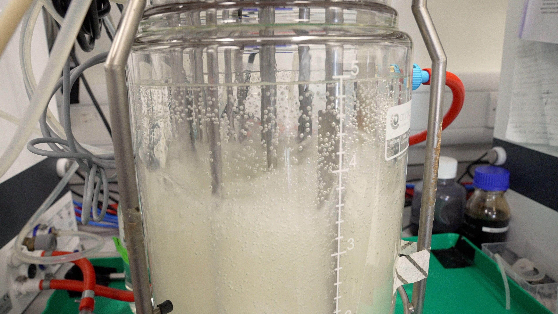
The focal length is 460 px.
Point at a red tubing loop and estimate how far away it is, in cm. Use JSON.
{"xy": [98, 289], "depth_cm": 42.5}
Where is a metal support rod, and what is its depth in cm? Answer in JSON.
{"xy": [268, 87], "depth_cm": 26.4}
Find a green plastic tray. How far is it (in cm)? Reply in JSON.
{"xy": [441, 288], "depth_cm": 47.9}
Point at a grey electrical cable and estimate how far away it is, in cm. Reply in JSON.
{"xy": [74, 146], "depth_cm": 30.5}
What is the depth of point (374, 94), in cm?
28.3
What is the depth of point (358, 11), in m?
0.290
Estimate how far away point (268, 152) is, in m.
0.268
